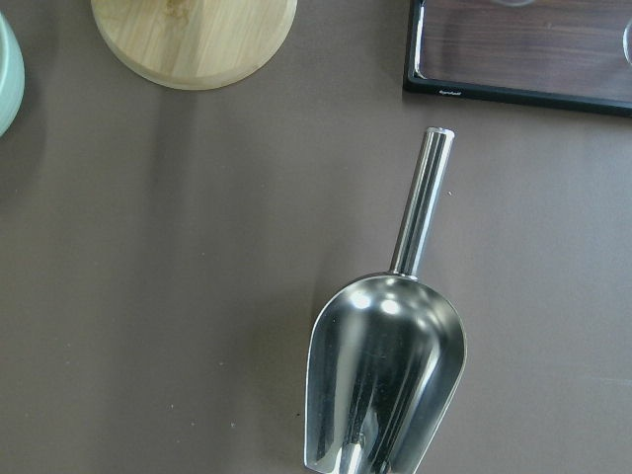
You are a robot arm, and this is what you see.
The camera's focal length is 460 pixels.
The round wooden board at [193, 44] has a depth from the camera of 32.5 centimeters.
